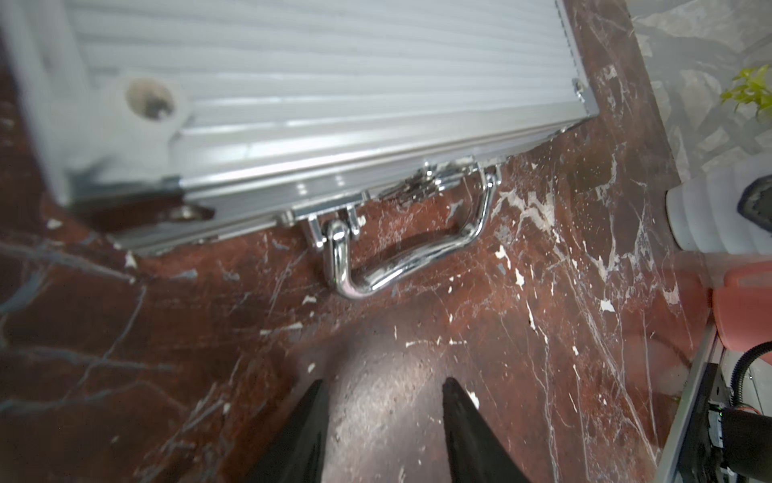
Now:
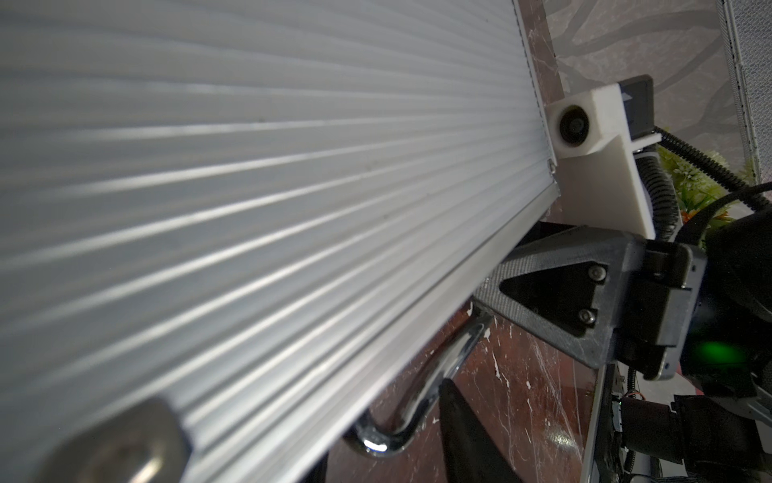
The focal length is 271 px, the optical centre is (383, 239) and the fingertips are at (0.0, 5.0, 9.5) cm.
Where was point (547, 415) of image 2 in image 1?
[602, 392]
